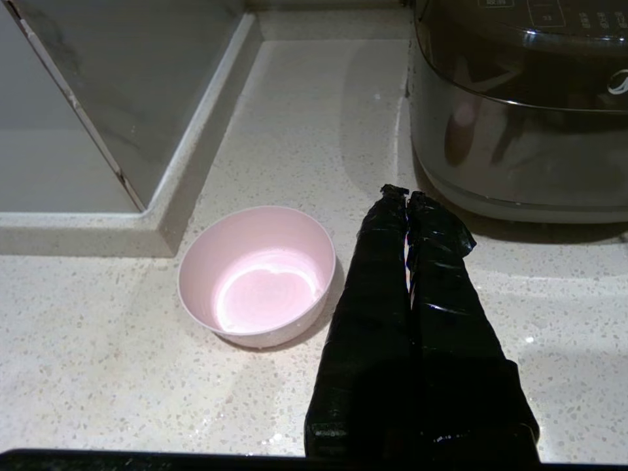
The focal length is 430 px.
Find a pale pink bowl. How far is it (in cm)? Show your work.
Location: (258, 265)
Endpoints: (234, 342), (277, 206)
Size in the image = √((277 - 234)² + (342 - 206)²) = 143 px
Real size ≈ 11.7 cm
Distance from the camera = focal length · real size / size in the image = 430 · 11.7 / 143 = 35.2 cm
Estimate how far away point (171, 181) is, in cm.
38.7
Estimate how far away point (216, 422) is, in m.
0.297
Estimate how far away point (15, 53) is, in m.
0.252
